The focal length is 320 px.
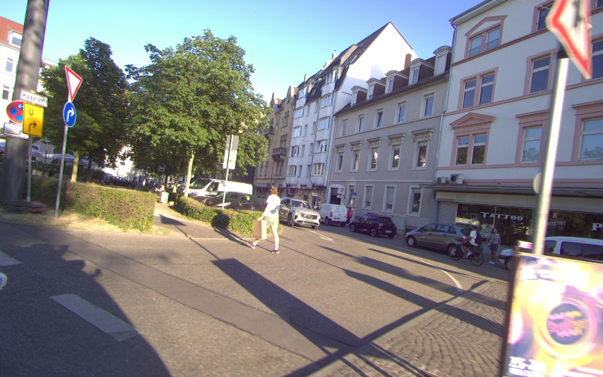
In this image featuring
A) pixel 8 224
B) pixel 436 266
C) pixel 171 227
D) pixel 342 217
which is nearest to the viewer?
pixel 8 224

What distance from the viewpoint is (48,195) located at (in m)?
9.72

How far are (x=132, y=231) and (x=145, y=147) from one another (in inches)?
572

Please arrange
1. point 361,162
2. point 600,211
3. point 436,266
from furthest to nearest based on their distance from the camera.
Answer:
point 361,162, point 600,211, point 436,266

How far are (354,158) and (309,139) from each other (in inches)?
432

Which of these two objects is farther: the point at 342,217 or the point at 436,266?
the point at 342,217

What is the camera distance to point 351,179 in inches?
1282

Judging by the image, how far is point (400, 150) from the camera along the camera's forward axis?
26.5m

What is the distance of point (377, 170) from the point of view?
2913 centimetres

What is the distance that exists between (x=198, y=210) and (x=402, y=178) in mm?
18497

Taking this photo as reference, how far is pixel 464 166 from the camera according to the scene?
824 inches

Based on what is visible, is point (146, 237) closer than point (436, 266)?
Yes

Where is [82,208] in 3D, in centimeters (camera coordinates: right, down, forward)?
(-647, 58, 933)

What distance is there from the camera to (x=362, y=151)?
103 ft

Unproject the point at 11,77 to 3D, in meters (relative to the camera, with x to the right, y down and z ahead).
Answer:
(-39.96, -14.75, 44.01)

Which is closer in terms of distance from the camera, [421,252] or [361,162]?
[421,252]

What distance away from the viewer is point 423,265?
10653mm

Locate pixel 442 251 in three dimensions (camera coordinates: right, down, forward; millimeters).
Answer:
(7846, 3402, 17453)

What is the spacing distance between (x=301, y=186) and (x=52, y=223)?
111ft

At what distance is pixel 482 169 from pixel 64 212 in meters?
21.2

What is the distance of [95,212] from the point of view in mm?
8661

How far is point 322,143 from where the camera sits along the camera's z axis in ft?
133

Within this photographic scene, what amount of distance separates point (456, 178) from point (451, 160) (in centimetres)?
166
